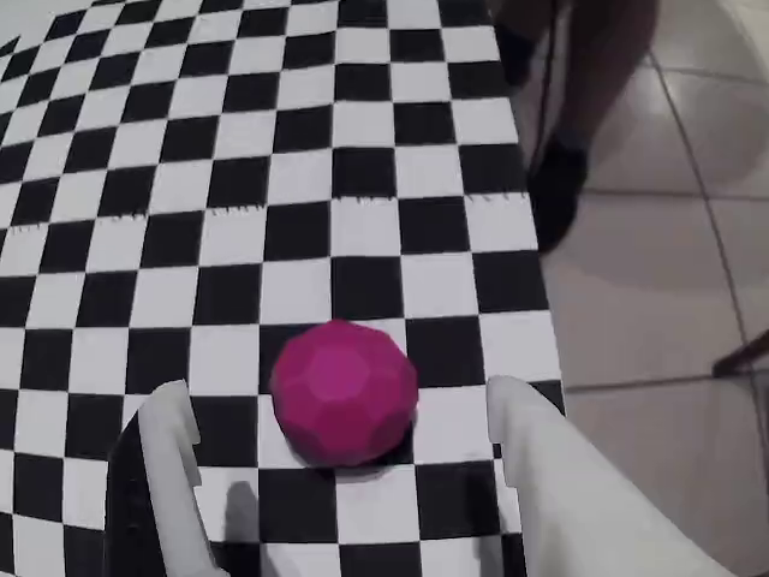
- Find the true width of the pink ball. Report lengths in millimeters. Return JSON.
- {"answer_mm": 33}
